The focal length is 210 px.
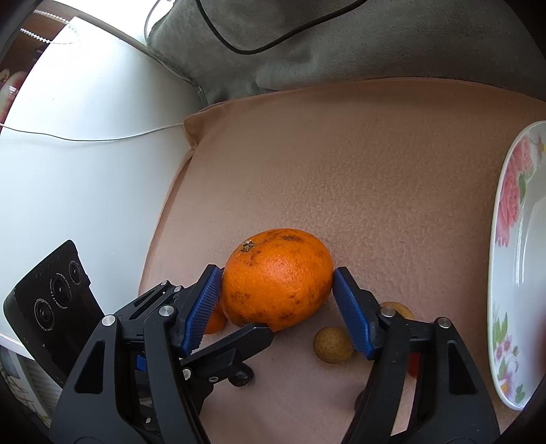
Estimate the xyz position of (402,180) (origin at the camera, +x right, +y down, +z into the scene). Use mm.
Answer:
(88, -24, 126)

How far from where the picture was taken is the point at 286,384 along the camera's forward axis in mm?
124

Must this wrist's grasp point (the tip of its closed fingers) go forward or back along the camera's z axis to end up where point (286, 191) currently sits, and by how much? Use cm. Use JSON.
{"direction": "forward", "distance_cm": 5.8}

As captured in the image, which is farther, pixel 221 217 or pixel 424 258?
pixel 221 217

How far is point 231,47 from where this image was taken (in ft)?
0.438

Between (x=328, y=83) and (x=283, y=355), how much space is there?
0.249 metres

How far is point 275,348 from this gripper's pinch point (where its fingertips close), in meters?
0.071

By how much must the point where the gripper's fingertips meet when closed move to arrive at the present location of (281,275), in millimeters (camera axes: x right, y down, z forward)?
(2, -8, -31)

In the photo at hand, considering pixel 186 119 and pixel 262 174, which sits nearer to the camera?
pixel 262 174

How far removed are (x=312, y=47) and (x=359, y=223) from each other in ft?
0.524

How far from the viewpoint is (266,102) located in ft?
0.814

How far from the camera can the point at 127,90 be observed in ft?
0.760

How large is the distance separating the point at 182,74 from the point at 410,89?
32.7 cm

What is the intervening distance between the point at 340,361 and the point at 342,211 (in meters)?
0.103

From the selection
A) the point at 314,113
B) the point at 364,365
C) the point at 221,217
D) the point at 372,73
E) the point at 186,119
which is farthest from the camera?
the point at 186,119

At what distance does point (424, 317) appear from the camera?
0.091 metres

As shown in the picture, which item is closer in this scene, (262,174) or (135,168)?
(262,174)

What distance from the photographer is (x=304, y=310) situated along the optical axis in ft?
0.327

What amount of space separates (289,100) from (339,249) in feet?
0.597

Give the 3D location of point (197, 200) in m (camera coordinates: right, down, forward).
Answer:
(-0.108, -0.022, 0.281)

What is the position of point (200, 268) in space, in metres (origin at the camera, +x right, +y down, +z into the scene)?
(-0.087, 0.062, 0.229)

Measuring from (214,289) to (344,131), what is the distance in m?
0.159

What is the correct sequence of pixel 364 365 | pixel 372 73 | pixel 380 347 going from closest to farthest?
pixel 380 347 < pixel 364 365 < pixel 372 73

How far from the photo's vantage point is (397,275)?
11.1 centimetres

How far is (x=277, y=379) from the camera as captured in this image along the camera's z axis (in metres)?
0.130

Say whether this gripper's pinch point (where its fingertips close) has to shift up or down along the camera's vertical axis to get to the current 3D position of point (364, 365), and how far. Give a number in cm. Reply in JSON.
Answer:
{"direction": "down", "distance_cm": 6.0}

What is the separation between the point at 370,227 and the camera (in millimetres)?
132
